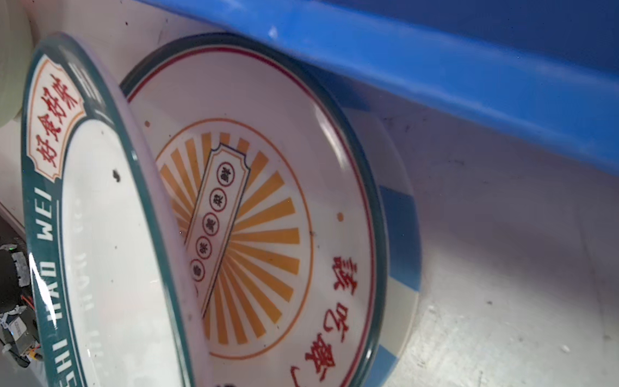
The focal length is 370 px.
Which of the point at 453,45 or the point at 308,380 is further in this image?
the point at 308,380

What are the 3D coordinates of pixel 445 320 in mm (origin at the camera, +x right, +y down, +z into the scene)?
(55, 51, 177)

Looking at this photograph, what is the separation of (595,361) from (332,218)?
0.325ft

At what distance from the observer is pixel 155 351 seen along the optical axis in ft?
0.409

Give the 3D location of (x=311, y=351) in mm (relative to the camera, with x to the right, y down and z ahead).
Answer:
(-1, 68, 172)

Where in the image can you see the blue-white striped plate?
(401, 236)

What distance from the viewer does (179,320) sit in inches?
2.48

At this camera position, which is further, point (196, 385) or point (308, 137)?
point (308, 137)

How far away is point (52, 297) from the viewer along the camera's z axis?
0.179m

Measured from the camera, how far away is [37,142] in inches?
5.95

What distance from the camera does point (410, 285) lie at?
6.99 inches

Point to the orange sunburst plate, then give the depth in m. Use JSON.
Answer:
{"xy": [251, 236], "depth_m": 0.191}

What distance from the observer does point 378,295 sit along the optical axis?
160 mm

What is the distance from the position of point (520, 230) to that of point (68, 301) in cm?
21.4

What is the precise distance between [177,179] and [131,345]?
9.9cm

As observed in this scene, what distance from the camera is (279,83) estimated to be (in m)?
0.168

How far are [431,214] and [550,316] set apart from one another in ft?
0.168

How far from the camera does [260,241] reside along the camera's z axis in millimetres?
189

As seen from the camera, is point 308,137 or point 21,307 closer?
point 308,137
